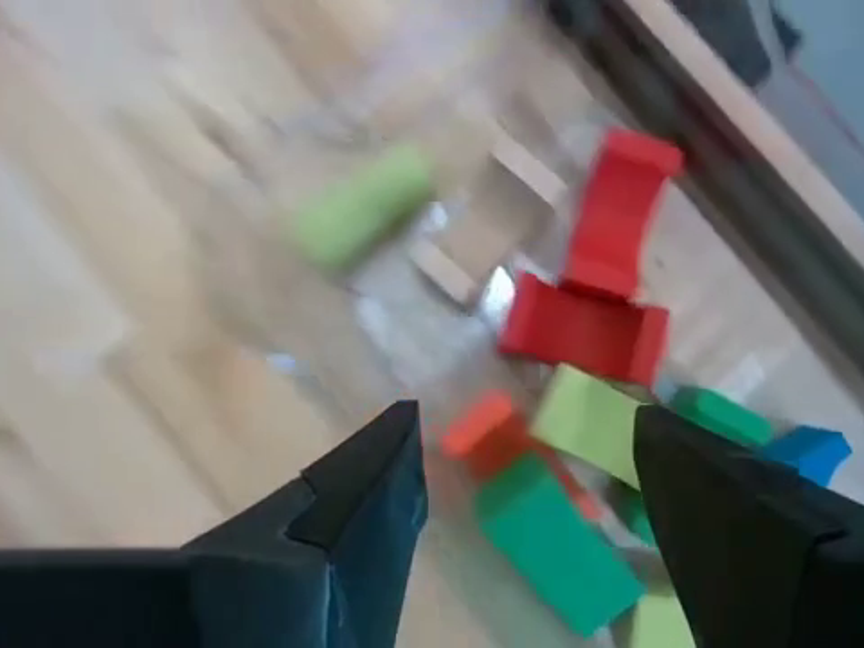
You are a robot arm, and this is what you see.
<question>Suppose someone exchanges the positions of the blue block located at <810, 449> and the light green block located at <585, 416>; where would the blue block located at <810, 449> sit relative to the light green block located at <585, 416> in the photo, left or right?</question>
<answer>left</answer>
<question>If this photo were rotated a quarter turn counterclockwise, would the light green block located at <585, 416> end up above or below the blue block located at <810, 449>?</question>
<answer>below</answer>
